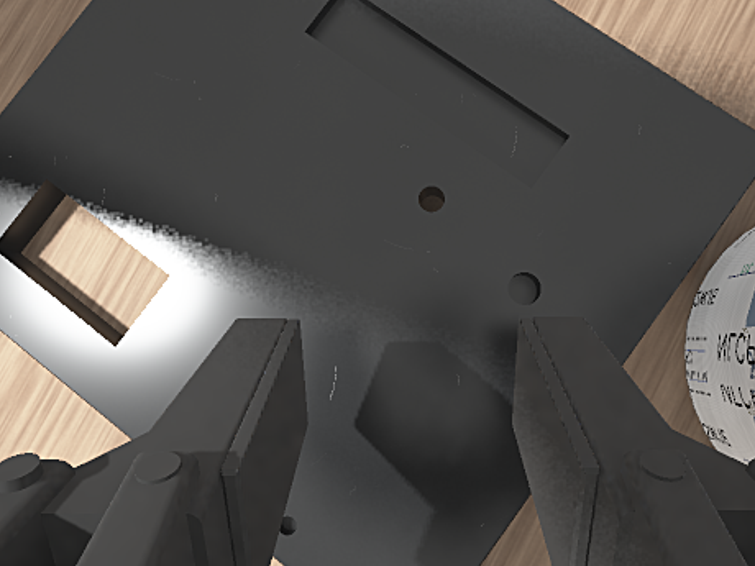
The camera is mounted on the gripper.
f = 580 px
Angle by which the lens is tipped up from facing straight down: 8 deg
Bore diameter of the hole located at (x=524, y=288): 0.008 metres
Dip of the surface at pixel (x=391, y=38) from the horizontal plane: 0 deg
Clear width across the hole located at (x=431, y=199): 0.006 metres
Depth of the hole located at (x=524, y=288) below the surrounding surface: 0.007 metres
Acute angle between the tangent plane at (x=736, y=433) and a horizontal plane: 90 deg
